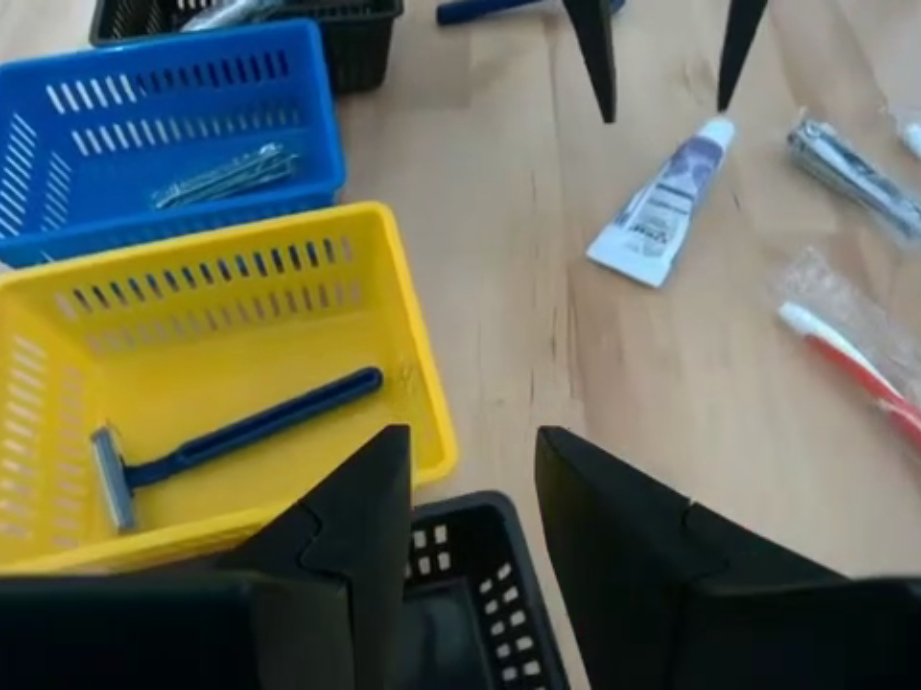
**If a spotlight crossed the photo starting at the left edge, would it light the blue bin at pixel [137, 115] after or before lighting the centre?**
before

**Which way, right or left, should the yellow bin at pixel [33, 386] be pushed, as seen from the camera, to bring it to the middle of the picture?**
right

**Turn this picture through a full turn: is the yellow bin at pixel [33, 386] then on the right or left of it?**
left

